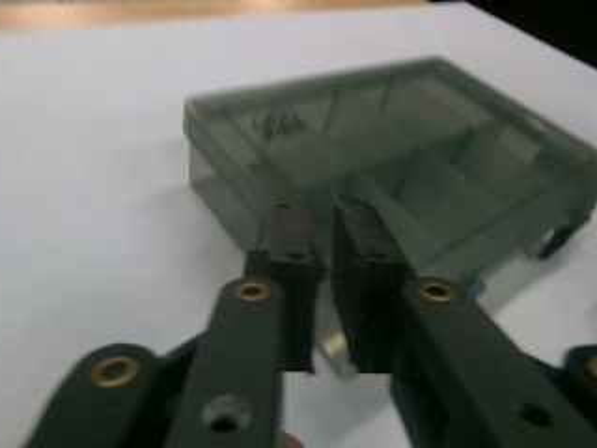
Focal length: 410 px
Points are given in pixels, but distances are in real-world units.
A straight line from the spot at (347, 430) to the spot at (338, 36) would be 14.3 inches long.
A straight line from the spot at (357, 116) to the spot at (178, 241) would be 4.5 inches long.
A straight line from the spot at (66, 45) to the spot at (430, 267) would be 11.3 inches long.
The camera sees the spot at (357, 116) at a depth of 8.7 inches.
